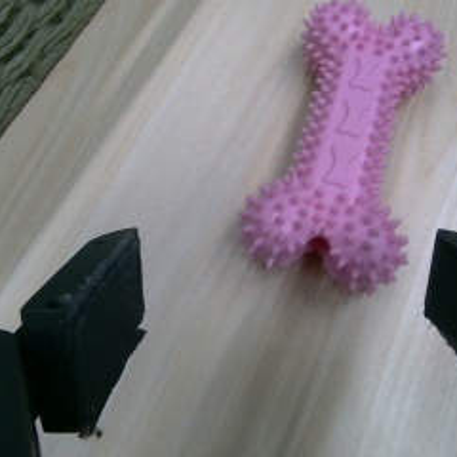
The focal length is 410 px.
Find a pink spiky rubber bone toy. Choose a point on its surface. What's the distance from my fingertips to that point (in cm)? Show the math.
Where the fingertips would meet: pixel (286, 252), depth ≈ 11.2 cm
Pink spiky rubber bone toy: pixel (318, 212), depth ≈ 13.7 cm
Forward = object depth - fingertip depth = 13.7 - 11.2 = 2.5 cm
Right of the fingertips ≈ 1.3 cm
Down from the fingertips ≈ -1.2 cm
Straight-line distance = sqrt(forward^2 + right^2 + down^2) = sqrt(2.5^2 + 1.3^2 + (-1.2)^2) = 3.1 cm
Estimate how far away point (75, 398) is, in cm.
6.8
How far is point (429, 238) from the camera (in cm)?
16.2
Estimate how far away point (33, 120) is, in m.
0.18
